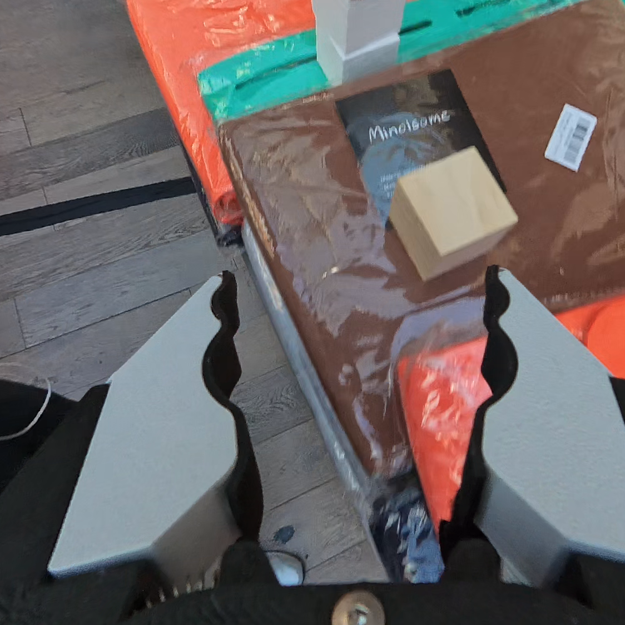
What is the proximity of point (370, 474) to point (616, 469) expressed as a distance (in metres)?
0.214

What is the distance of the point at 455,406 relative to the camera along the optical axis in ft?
0.713

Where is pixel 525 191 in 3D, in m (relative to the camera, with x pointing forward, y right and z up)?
(0.292, 0.148, 0.084)

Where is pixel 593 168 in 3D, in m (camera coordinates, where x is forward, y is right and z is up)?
(0.294, 0.200, 0.102)

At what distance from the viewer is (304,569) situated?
110.8cm

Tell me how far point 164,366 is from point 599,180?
320 millimetres

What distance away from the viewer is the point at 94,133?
5.126 ft

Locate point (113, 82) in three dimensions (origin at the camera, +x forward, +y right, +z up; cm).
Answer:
(162.9, -66.7, 79.2)

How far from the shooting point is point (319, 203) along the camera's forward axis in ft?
0.990

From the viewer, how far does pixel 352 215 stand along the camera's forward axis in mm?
297

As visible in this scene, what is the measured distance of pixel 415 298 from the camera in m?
0.281

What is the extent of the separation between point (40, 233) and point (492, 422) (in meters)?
1.626

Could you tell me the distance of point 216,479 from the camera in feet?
0.238

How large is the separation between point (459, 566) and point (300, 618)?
0.021 meters

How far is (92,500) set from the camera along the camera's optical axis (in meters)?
0.072

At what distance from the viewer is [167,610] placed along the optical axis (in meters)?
0.054
